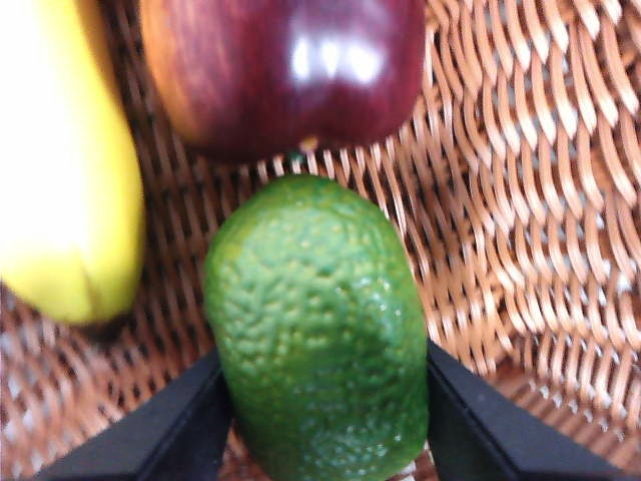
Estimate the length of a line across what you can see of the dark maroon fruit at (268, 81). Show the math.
Physical span ≈ 5.8 cm
Opposite edges: (154, 81), (421, 81)
Span in the image = 421 - 154 = 267 px
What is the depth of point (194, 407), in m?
0.09
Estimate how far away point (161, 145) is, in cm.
13.5
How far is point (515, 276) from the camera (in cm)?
14.9
